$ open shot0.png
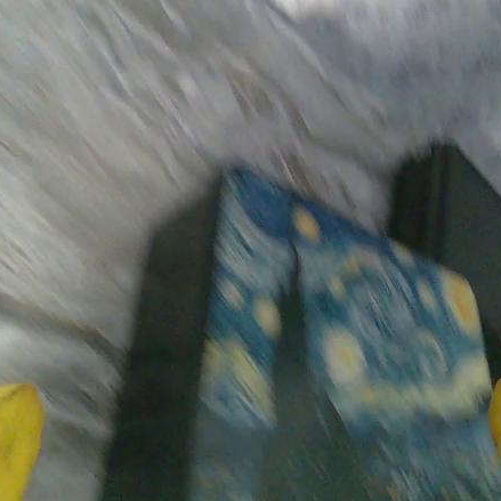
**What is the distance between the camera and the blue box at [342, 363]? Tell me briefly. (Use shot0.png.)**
Close to 9.1 in.

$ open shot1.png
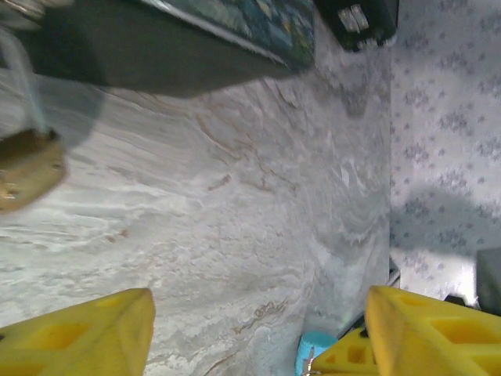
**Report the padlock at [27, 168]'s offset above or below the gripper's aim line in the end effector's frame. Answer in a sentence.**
The padlock at [27, 168] is 1.2 in up.

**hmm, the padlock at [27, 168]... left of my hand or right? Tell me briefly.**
Left, as far as I can tell.

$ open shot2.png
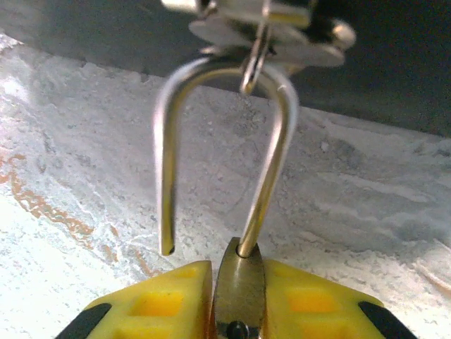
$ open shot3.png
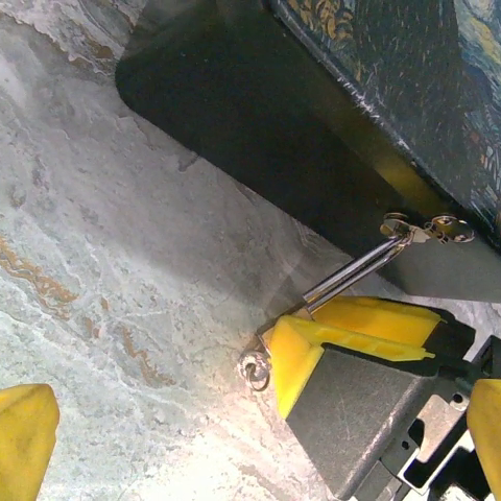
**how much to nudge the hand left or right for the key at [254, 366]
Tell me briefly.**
0.1 in left, more or less.

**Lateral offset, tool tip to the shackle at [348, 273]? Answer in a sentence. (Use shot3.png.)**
I'd say 1.6 in right.

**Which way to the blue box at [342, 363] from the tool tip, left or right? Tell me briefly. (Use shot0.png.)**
Looks like right.

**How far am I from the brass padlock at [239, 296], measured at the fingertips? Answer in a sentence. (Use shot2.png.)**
I estimate 0.8 in.

